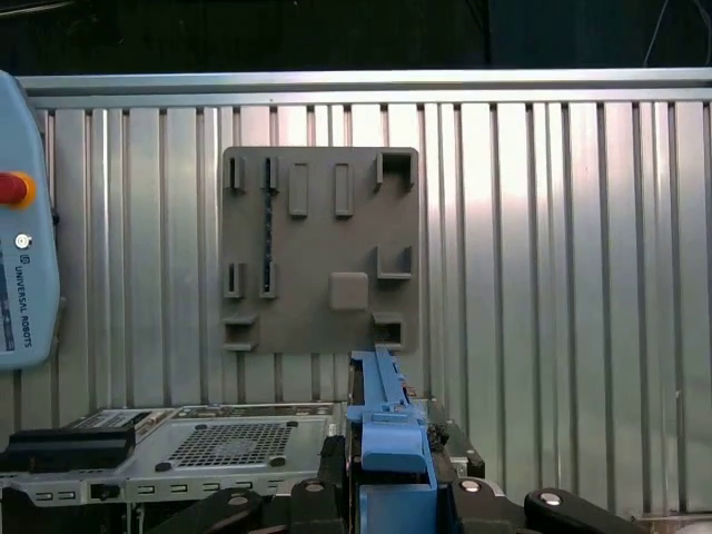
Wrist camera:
the teach pendant at (22, 223) depth estimate (meters) ... 0.423
d(pixel (162, 433), the teach pendant at (22, 223)) (meters) ... 0.249
pixel (114, 25) to pixel (65, 411) dist (meters) ... 1.268
